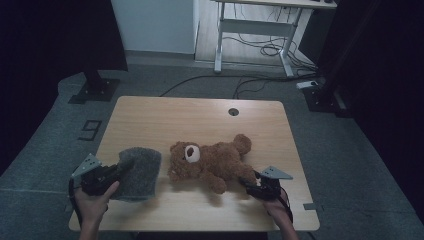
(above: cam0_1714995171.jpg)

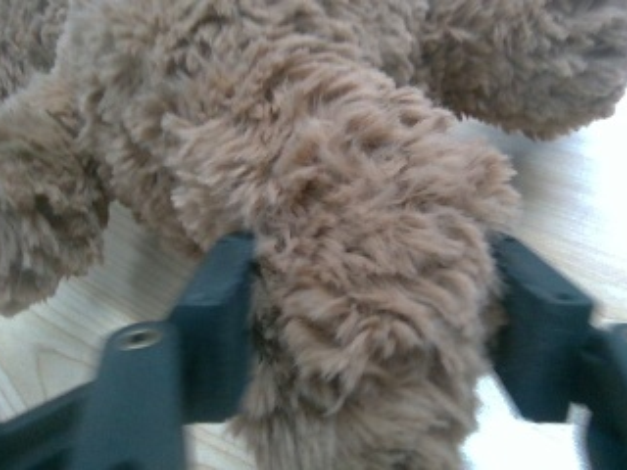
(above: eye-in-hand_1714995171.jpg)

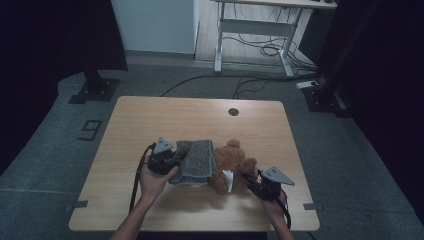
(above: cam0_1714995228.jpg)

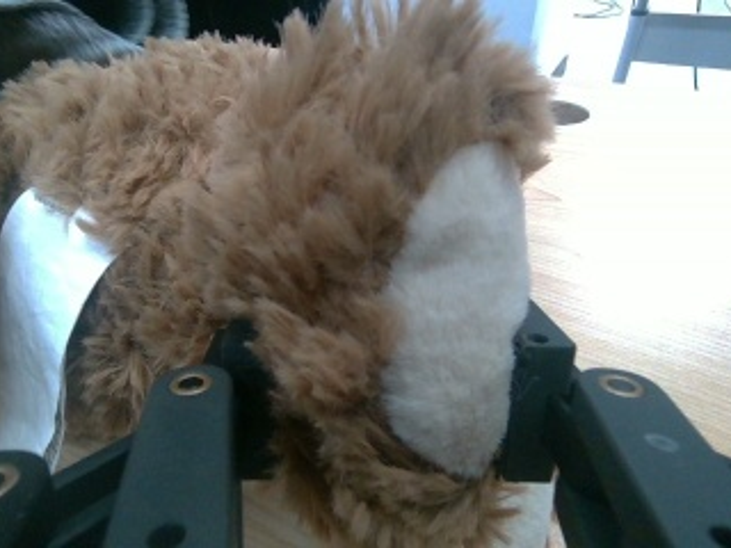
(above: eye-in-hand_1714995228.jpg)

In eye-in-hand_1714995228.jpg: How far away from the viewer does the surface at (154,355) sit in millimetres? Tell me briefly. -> I'd estimate 99 millimetres.
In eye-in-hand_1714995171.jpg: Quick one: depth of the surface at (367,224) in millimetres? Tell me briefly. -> Roughly 78 millimetres.
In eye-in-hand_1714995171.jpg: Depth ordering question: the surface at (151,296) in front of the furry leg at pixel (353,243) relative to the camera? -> No
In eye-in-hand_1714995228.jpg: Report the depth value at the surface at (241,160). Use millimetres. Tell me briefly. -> The surface at (241,160) sits about 84 millimetres away.
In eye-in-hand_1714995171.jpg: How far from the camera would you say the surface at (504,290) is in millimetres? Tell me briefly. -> Estimated at 78 millimetres.
